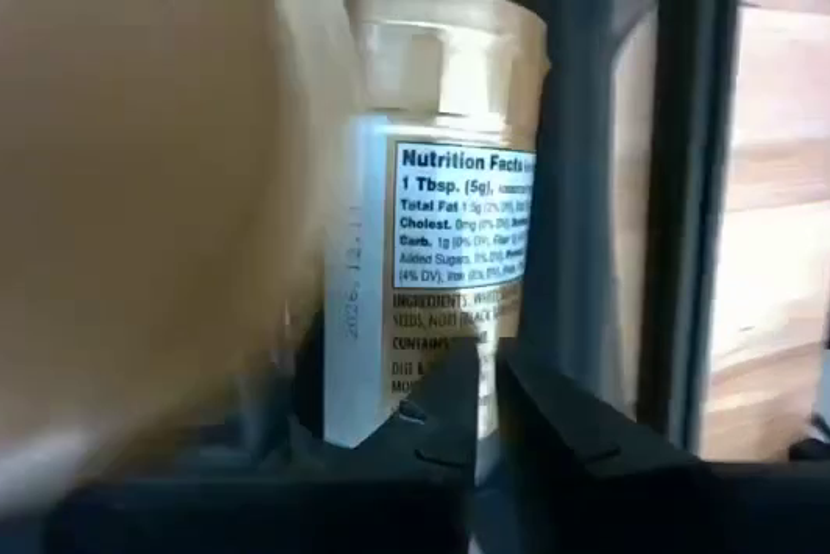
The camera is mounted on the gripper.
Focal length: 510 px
How far are the gripper fingertips from the tan lid in centimetres?
Answer:
6.6
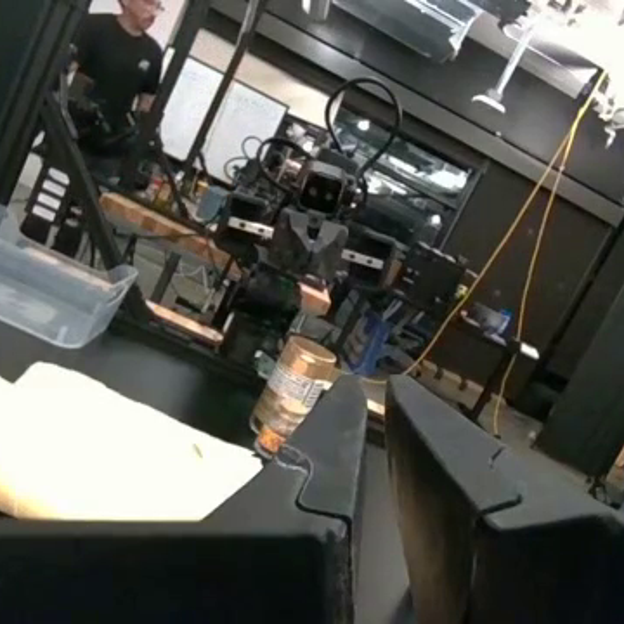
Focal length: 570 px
How far are the gripper fingertips from the yellow cloth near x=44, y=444 in centimetres?
Answer:
36.7
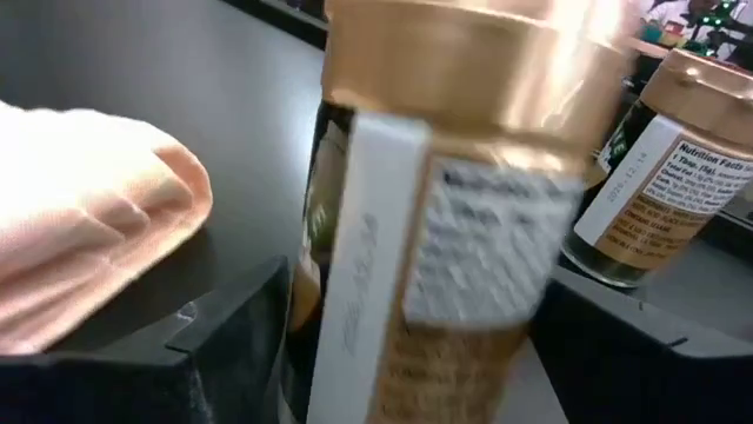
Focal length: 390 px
How far are the gripper fingertips from the tan lid near x=699, y=88 in centimetres?
Answer:
14.9
